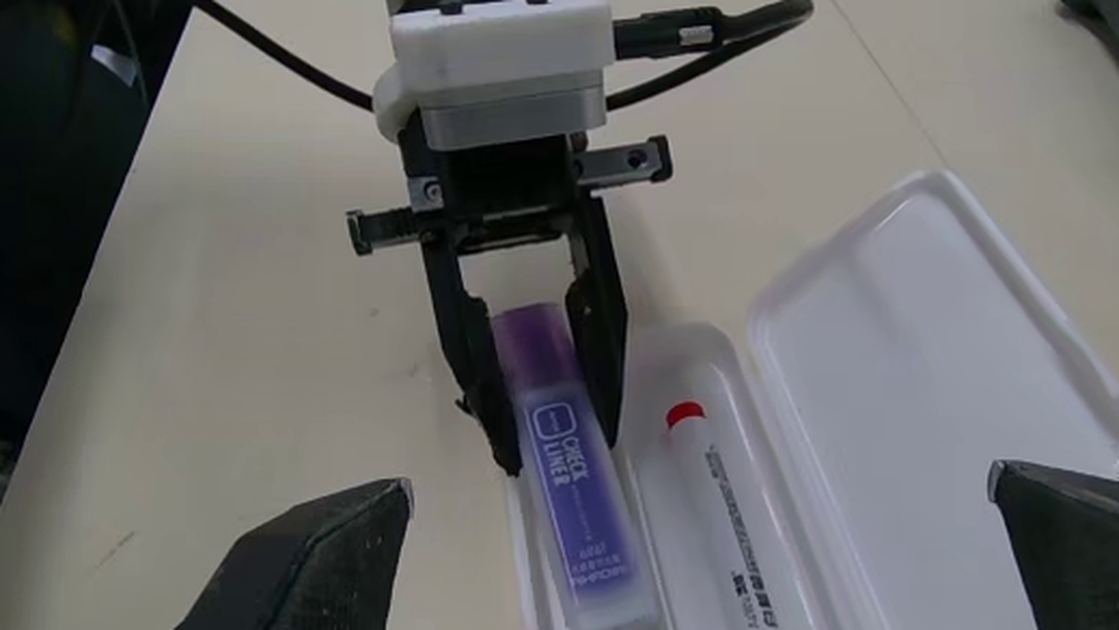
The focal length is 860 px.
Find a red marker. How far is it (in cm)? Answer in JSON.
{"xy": [742, 587], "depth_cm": 24.6}
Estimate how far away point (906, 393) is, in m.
0.26
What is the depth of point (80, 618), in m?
0.26
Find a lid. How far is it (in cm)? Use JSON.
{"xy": [919, 361], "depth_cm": 25.5}
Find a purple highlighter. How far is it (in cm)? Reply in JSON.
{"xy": [606, 594], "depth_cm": 23.5}
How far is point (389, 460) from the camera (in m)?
0.29
